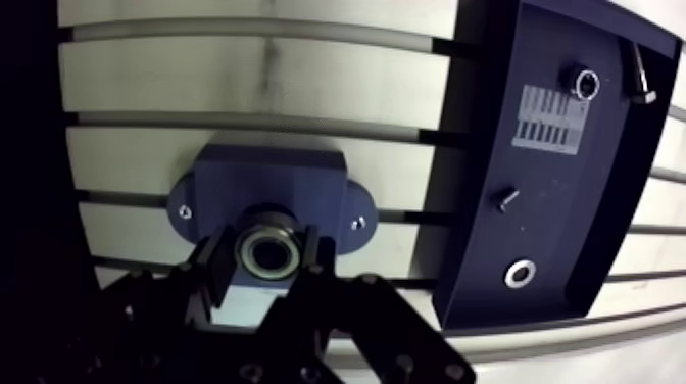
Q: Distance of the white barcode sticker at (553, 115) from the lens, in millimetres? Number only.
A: 197
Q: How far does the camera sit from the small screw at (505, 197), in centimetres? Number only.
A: 21.3
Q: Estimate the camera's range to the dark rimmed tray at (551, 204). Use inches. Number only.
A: 8.9
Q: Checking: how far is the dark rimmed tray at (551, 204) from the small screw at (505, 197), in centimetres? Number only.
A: 4.2
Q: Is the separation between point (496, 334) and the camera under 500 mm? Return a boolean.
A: true
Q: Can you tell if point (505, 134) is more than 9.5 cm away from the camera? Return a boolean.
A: true
